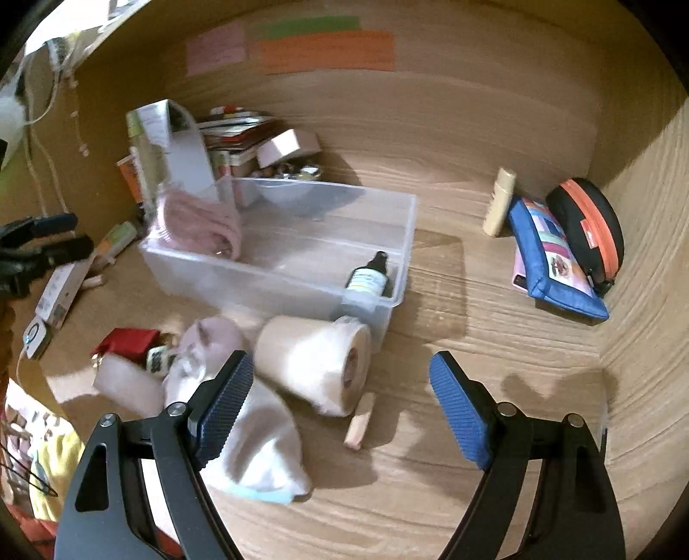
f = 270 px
Of the point at (347, 151) and the point at (433, 401), which has the smaller depth?
[a] the point at (347, 151) [b] the point at (433, 401)
[b]
Determine the distance from the point at (405, 351) to the point at (498, 302).
[a] 6 centimetres [b] 13 centimetres
[b]
I need to know if the point at (405, 351) is closer than 28 centimetres to the camera.
[a] No [b] Yes
[b]
what is distance of the point at (470, 444) to the camera
[a] 7 centimetres [b] 3 centimetres
[a]
the point at (498, 302) or the point at (293, 458) nearer to camera
[a] the point at (293, 458) [b] the point at (498, 302)
[a]
Checking: how far is the point at (282, 78) from my camera right now?
[a] 124 centimetres [b] 63 centimetres [c] 32 centimetres [d] 16 centimetres
[c]
